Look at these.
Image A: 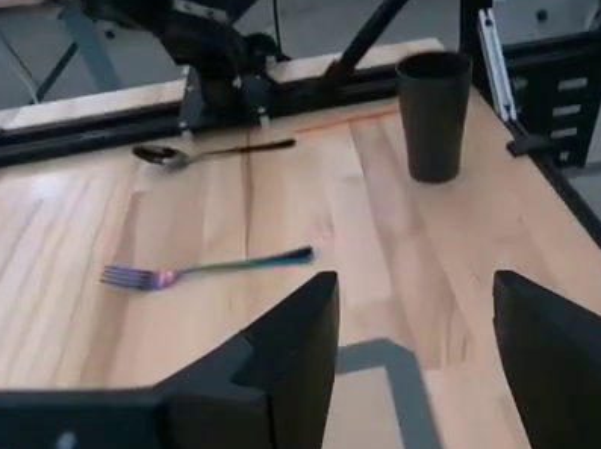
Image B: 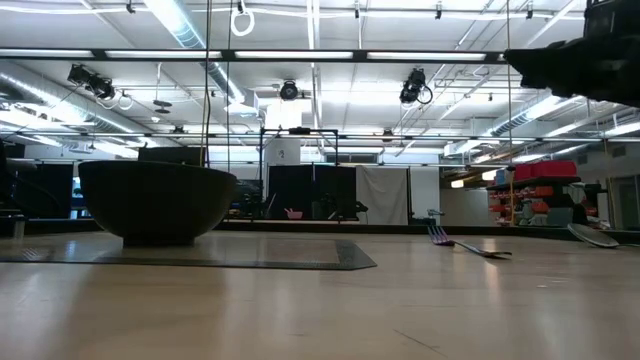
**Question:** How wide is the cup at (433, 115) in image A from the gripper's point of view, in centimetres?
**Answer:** About 6.5 centimetres

